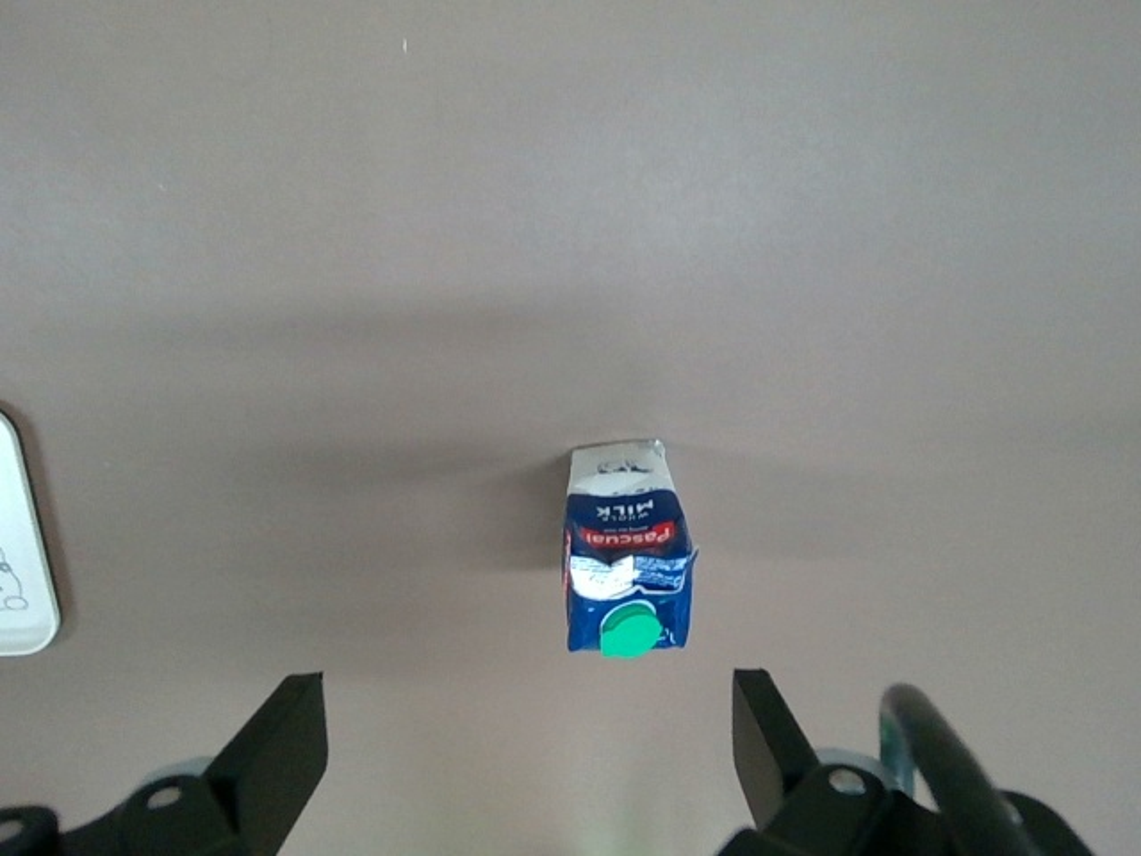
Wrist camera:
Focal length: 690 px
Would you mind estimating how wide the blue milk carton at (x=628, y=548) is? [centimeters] about 7 cm
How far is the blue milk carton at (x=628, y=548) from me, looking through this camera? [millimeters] about 379 mm
